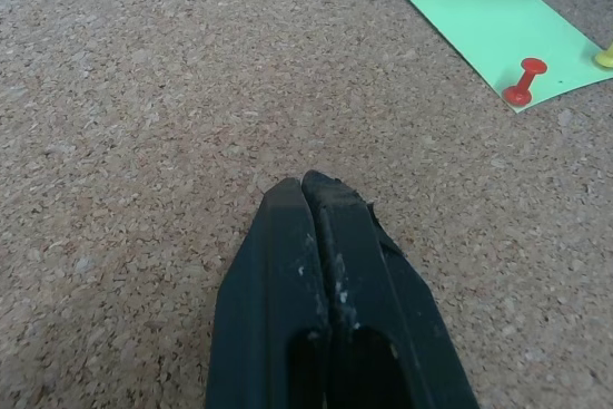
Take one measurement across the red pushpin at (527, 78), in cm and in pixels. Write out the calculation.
Physical size ≈ 1.5 cm
Endpoints: (512, 105), (539, 59)
Size in the image = √((539 − 512)² + (105 − 59)²) = 53 px
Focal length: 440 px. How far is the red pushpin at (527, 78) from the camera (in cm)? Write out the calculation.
Depth = focal length × physical size ÷ size in the image = 440 × 1.5 ÷ 53 = 12.5 cm
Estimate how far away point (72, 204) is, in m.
0.102
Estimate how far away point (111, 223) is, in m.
0.099
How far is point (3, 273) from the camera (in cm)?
9.1
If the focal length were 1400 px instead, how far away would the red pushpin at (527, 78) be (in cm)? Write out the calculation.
Depth = focal length × physical size ÷ size in the image = 1400 × 1.5 ÷ 53 = 39.6 cm
